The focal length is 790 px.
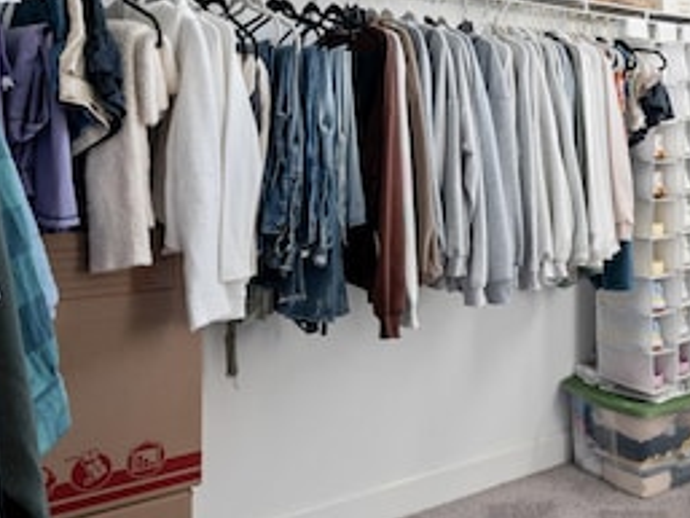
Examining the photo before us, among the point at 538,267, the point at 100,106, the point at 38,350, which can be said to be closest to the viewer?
the point at 38,350

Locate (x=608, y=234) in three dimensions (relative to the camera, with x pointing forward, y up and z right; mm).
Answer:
(2332, 70, 802)

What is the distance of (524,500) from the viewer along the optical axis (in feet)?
8.82

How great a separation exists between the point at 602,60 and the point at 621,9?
399mm

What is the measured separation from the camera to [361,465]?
8.55 feet

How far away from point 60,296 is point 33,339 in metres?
0.54

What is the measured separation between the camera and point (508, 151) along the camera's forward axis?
2.18m

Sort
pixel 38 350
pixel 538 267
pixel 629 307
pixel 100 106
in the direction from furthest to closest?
pixel 629 307
pixel 538 267
pixel 100 106
pixel 38 350

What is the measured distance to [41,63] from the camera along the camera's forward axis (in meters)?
1.70

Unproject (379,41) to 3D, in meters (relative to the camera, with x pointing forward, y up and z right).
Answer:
(2.04, 0.57, 0.09)

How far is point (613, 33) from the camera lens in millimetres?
2705

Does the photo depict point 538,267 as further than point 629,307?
No

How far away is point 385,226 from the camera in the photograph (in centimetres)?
202

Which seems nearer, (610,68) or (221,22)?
(221,22)

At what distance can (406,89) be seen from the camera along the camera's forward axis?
80.8 inches

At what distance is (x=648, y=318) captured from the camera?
2.59m

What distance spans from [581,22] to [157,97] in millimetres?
1629

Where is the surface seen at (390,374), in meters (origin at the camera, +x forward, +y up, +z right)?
(2.63, -0.36, 0.16)

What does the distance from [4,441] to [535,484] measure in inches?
84.2

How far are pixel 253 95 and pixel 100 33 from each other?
1.19 ft

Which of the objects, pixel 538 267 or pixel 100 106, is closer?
pixel 100 106

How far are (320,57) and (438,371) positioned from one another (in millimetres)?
1202

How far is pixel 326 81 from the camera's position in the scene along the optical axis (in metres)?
1.96
